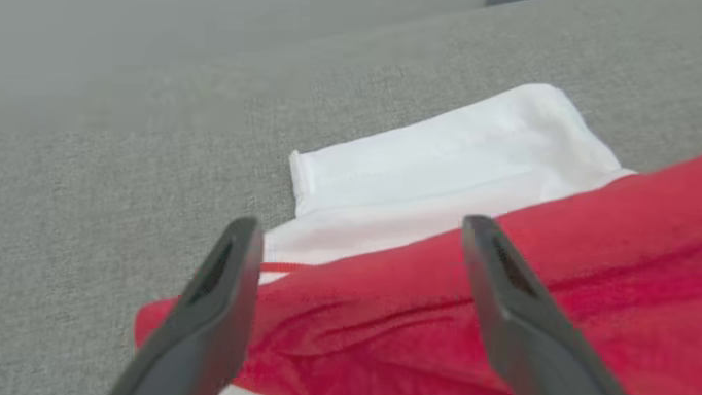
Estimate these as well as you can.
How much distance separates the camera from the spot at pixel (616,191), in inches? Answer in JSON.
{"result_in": 6.6}

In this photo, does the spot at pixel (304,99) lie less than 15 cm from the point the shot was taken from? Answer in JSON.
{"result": false}

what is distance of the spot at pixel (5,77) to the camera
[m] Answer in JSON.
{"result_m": 0.595}

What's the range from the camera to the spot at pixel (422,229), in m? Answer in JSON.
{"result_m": 0.180}

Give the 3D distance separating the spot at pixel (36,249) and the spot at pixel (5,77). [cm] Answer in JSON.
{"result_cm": 50.0}

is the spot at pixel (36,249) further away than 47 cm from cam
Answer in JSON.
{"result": false}

